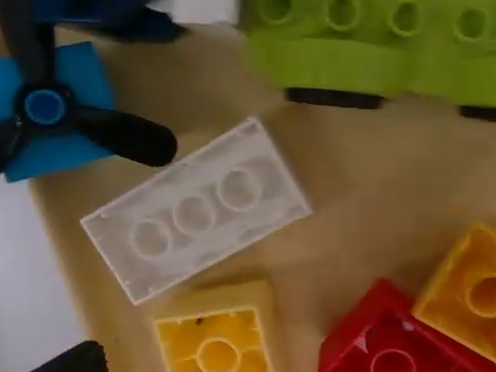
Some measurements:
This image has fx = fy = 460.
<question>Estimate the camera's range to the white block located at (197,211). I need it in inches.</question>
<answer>about 5.8 inches</answer>
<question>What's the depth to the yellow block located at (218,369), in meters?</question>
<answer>about 0.143 meters</answer>
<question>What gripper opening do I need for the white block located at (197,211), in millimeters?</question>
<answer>about 33 millimeters</answer>
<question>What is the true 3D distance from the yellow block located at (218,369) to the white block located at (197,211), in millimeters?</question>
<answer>about 50 millimeters</answer>
